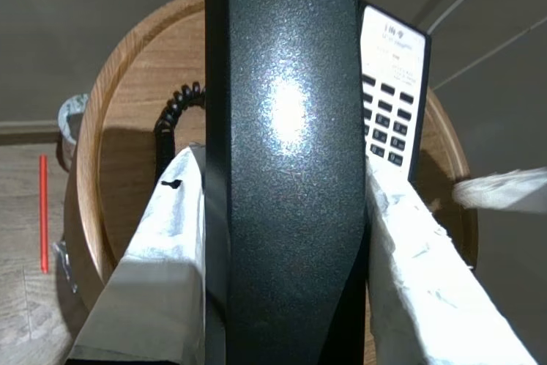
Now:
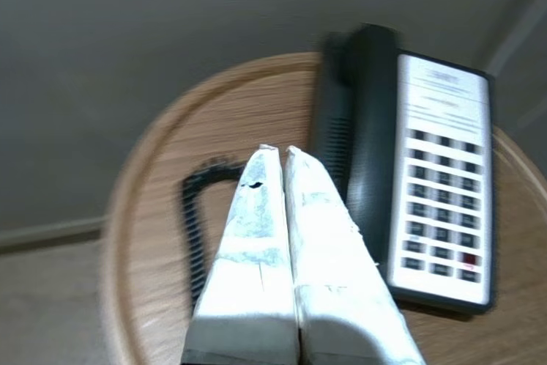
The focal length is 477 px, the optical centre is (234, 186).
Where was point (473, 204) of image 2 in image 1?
[400, 145]
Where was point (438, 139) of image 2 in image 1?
[381, 86]
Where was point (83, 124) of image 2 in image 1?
[35, 20]
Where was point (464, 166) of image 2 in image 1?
[398, 112]
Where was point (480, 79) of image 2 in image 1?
[420, 38]
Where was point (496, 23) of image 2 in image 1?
out of view
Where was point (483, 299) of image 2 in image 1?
hidden
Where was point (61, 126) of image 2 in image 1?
[11, 18]
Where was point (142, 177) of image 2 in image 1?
[116, 80]
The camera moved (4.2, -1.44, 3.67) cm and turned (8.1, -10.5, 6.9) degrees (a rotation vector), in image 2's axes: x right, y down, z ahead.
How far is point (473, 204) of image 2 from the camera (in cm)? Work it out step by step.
Match in image 1: (400, 145)
Lens distortion: small
Corrected for the turn = (400, 145) rotated by (-8.1, 10.5, -6.9) degrees = (502, 185)
Parallax in x = 502 - 473 = 29 px
Pixels from centre = 502 - 234 = 268 px
Depth = (focal length * move right - pixels from centre * move ahead) / parallax = (477 * 4.2 - 268 * 3.67) / 29 = (2003.4 - 983.56) / 29 = 1019.84 / 29 = 35.2 cm
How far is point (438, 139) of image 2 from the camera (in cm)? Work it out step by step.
Match in image 1: (381, 86)
Lens distortion: small
Corrected for the turn = (381, 86) rotated by (-8.1, 10.5, -6.9) degrees = (469, 127)
Parallax in x = 469 - 438 = 31 px
Pixels from centre = 469 - 234 = 235 px
Depth = (focal length * move right - pixels from centre * move ahead) / parallax = (477 * 4.2 - 235 * 3.67) / 31 = (2003.4 - 862.45) / 31 = 1140.95 / 31 = 36.8 cm
